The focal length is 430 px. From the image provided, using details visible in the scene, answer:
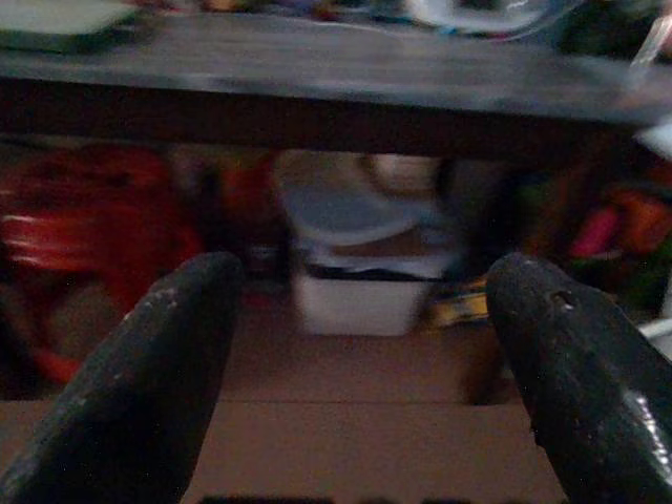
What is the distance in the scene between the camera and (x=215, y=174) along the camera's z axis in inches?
39.38

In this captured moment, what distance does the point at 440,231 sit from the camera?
978mm

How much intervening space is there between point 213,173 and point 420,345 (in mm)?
631

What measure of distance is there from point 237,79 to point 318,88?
0.086 meters

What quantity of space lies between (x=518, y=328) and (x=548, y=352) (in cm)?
1.1

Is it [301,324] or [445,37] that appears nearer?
[445,37]

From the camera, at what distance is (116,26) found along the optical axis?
0.539 meters

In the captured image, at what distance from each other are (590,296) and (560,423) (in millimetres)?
22

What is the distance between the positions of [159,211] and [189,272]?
2.525ft

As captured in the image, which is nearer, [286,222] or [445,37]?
[445,37]

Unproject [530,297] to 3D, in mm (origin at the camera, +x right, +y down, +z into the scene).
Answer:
(36, 9, 81)

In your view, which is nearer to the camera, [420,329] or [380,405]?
[380,405]

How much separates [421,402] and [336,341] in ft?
0.758

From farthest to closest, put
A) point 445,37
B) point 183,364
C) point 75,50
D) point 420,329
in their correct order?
point 420,329
point 445,37
point 75,50
point 183,364

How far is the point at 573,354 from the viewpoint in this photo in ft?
0.218

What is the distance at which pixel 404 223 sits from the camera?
0.951 meters

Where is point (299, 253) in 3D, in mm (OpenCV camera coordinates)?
(-85, 6, 910)

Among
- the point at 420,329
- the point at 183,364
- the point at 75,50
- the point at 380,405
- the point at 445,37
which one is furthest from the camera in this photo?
the point at 420,329

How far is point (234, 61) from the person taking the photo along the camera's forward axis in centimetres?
50.0

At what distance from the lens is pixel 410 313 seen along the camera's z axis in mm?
966

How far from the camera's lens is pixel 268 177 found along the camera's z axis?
99.0 centimetres

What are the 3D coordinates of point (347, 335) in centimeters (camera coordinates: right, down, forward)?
(1.7, 20.0, 101.0)

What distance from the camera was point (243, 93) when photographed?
1.517ft
